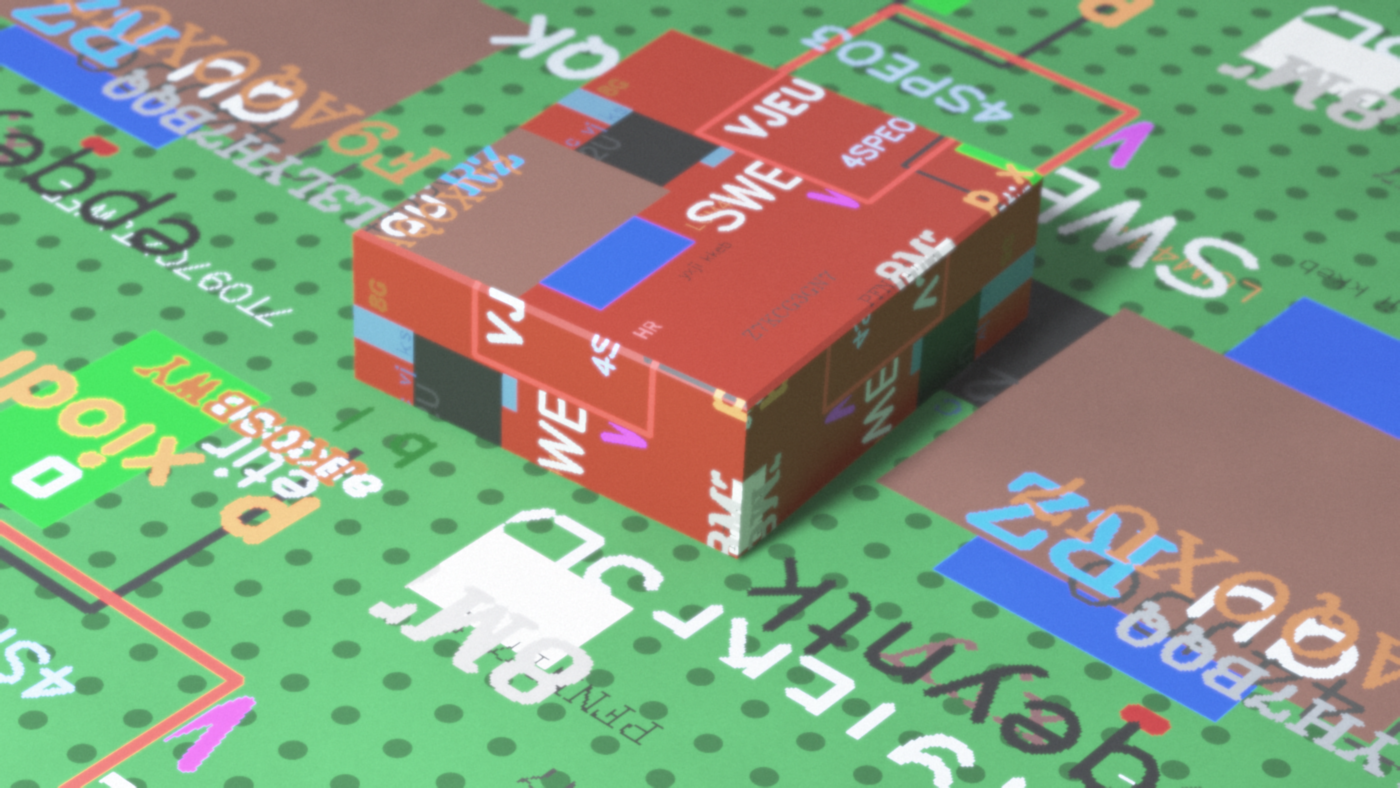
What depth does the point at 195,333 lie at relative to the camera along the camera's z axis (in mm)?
553

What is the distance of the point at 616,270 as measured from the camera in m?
0.521

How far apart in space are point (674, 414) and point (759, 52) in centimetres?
14.6

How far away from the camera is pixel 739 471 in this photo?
1.644ft

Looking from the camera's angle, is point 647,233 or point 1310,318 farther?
point 1310,318

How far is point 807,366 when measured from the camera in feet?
1.658

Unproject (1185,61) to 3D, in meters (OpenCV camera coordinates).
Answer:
(0.089, -0.061, 0.638)

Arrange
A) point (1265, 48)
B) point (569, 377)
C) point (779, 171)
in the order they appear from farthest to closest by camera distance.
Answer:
point (1265, 48) → point (779, 171) → point (569, 377)

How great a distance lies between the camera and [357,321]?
21.12 inches

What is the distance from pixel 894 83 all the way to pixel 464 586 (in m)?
0.165

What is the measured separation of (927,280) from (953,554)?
0.142 ft

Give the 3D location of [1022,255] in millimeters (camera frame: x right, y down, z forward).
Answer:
(51, -22, 555)

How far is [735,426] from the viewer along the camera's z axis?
0.497 m

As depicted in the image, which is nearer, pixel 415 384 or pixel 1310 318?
pixel 415 384

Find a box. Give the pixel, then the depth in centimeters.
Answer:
(696, 286), 51.9 centimeters

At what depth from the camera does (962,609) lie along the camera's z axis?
1.653 ft

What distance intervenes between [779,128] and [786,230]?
3.0 centimetres

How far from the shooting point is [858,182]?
545 millimetres
